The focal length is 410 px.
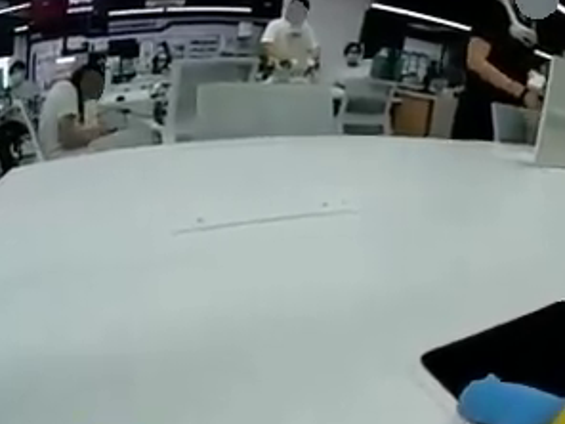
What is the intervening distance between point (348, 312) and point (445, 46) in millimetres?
5516

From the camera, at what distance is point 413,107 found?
390.5 cm

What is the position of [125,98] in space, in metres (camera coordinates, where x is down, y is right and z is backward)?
(-0.818, -1.142, -2.640)

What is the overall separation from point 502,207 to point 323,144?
1.800ft

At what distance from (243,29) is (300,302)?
5.76 m

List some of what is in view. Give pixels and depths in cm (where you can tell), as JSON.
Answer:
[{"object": "mirror", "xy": [541, 348]}, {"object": "blue cloth", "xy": [527, 419], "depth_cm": 20.1}]

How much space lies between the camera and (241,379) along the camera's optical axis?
29.9 cm

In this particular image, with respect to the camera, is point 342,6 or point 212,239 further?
point 342,6

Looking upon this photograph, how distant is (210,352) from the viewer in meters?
0.33

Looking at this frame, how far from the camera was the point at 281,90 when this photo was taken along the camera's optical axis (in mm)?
1220

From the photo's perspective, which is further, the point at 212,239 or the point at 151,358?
the point at 212,239

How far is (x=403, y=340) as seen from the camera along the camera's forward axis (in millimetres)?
338

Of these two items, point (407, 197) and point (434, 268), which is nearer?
point (434, 268)

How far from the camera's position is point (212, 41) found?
5.45m

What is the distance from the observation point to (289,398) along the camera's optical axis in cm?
27.7

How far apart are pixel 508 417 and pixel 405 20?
5.51 metres

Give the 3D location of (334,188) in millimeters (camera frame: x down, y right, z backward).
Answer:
(-45, 97, -752)

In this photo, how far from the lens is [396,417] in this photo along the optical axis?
0.828ft
